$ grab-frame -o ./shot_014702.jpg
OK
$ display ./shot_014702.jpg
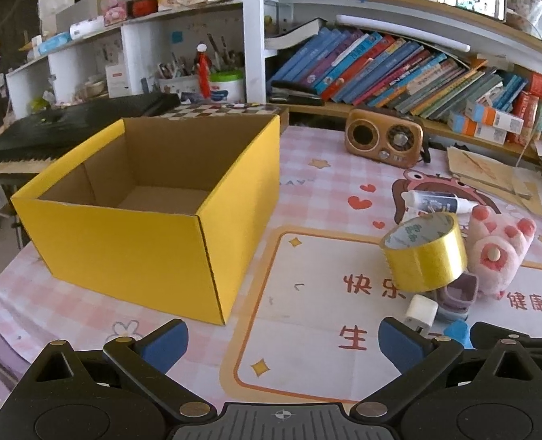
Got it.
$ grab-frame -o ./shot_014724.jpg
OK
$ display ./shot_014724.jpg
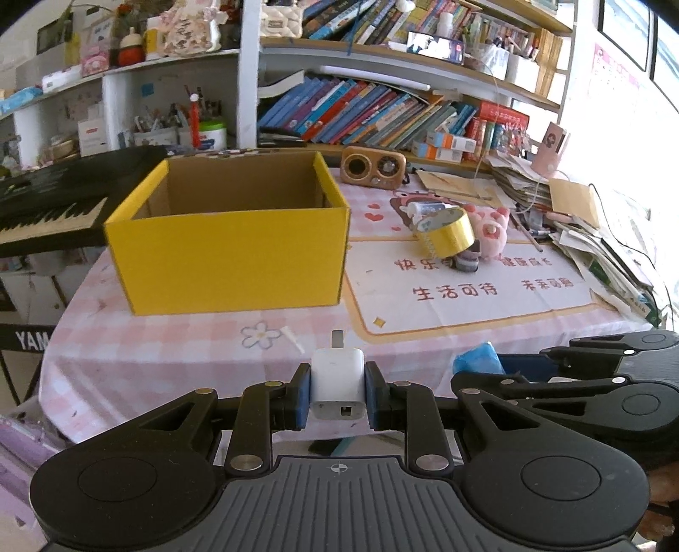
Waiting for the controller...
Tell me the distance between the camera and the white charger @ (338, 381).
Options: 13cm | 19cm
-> 13cm
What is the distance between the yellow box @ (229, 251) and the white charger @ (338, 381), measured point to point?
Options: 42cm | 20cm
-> 20cm
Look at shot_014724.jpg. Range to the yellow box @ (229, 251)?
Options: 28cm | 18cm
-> 28cm
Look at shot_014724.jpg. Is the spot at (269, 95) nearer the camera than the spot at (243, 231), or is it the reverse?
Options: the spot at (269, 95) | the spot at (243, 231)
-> the spot at (243, 231)
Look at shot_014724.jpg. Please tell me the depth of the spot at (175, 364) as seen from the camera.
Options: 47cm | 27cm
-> 27cm
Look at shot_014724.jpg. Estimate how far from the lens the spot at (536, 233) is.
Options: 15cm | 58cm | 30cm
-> 58cm
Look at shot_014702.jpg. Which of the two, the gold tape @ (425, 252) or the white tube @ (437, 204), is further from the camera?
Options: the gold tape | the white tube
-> the white tube
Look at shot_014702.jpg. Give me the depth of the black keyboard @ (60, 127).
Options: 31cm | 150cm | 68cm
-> 68cm
